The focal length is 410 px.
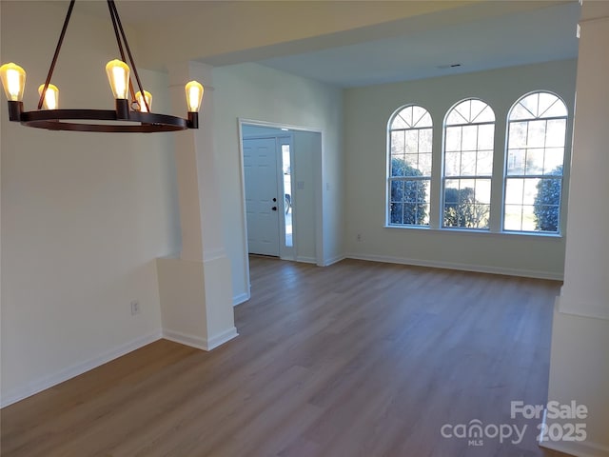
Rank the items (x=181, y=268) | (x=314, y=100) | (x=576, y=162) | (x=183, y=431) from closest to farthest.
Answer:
(x=576, y=162)
(x=183, y=431)
(x=181, y=268)
(x=314, y=100)

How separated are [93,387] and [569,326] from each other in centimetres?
303

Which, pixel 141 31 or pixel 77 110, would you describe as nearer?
pixel 77 110

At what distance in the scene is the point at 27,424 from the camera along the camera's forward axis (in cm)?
249

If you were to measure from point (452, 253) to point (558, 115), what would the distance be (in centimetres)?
218

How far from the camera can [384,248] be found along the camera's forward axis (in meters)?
6.41

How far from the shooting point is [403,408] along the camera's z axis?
2561mm

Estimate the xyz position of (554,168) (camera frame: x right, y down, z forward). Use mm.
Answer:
(3136, -747, 5148)

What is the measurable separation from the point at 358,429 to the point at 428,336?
1487 millimetres

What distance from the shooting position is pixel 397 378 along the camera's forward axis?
2.93 metres

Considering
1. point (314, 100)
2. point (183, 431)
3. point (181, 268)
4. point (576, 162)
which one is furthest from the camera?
point (314, 100)

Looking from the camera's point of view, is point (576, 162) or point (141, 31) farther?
point (141, 31)

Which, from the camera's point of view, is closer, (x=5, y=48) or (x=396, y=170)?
(x=5, y=48)

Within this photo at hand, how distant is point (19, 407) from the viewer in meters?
2.67

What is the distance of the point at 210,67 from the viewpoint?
3355mm

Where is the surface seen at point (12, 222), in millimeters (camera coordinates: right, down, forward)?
(-1886, -40, 2652)

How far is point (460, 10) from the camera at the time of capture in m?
2.24

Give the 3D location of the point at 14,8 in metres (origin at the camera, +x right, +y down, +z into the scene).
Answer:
(-1.85, -1.41, 2.62)

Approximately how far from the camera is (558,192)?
203 inches

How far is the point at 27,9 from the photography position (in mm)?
2676

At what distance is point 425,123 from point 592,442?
4602 millimetres

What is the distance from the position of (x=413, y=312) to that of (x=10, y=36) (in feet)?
13.0

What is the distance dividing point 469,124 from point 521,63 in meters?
0.93
